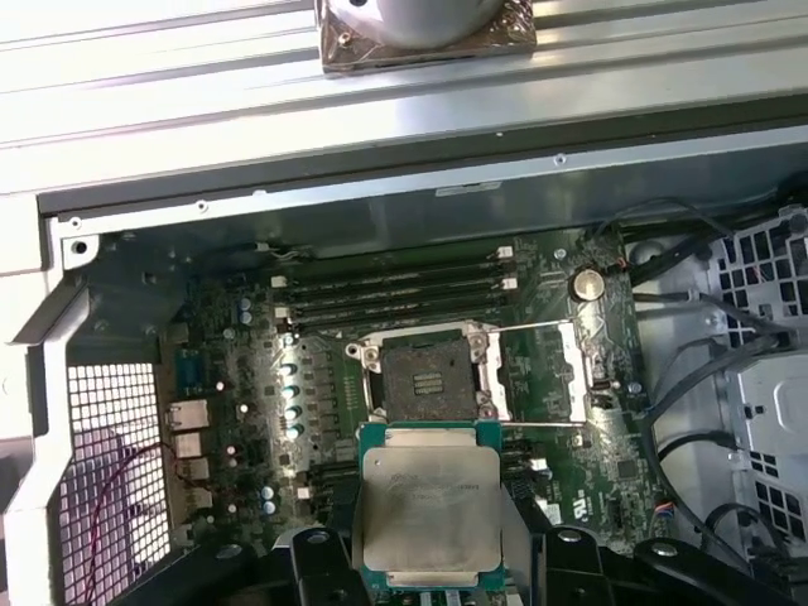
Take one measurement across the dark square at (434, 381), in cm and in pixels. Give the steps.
Physical size ≈ 5.8 cm
Edges: (383, 386), (473, 378)
Size in pixels = √((473 - 383)² + (386 - 378)²) = 90 px
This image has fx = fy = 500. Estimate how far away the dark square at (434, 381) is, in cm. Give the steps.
Distance from the camera = focal length × physical size / size in pixels = 500 × 5.8 / 90 = 32.2 cm
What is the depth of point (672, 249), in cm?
34.1
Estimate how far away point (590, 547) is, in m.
0.110
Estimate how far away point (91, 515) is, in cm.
22.5
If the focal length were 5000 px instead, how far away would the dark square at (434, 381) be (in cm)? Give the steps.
Distance from the camera = focal length × physical size / size in pixels = 5000 × 5.8 / 90 = 322.2 cm
